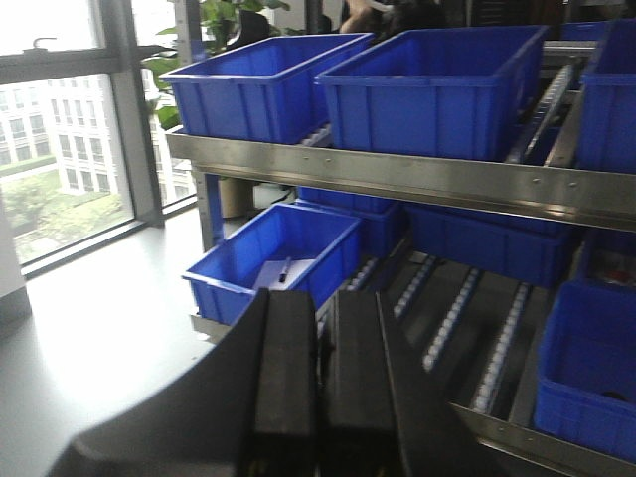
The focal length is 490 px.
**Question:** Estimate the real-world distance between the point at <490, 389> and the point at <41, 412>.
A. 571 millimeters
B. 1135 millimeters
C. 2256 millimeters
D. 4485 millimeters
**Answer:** B. 1135 millimeters

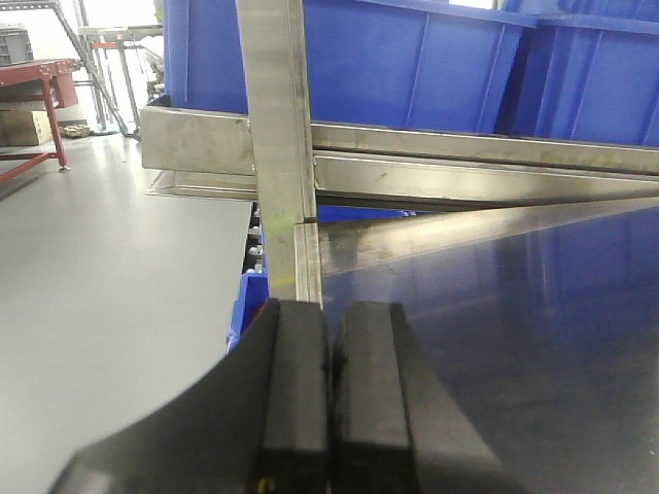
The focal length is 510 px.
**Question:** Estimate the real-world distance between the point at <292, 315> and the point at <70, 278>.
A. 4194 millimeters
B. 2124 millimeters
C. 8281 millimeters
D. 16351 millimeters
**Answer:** B. 2124 millimeters

